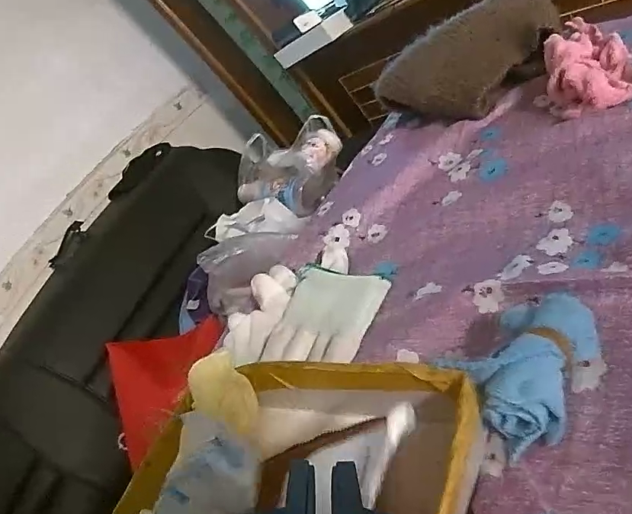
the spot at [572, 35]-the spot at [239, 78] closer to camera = spot at [572, 35]
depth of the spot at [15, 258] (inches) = 46
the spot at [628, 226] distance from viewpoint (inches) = 9
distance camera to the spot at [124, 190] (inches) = 54
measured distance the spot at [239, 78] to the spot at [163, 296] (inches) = 32
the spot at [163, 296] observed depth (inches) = 47
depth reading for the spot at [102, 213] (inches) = 52
